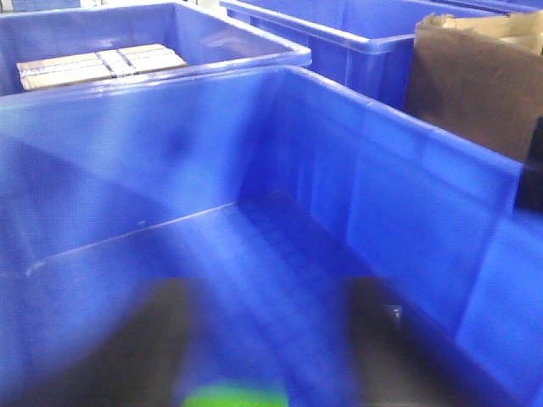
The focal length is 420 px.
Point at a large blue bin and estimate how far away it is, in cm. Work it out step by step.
Pixel: (134, 184)
Opposite edges: (270, 382), (272, 67)
Apparent size = √((272 - 270)² + (382 - 67)²) = 315 px
Actual size ≈ 30.8 cm
Distance from the camera = focal length × actual size / apparent size = 420 × 30.8 / 315 = 41.1 cm
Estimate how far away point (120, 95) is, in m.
0.388
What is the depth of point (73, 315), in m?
0.376
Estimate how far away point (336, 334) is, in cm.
35.3
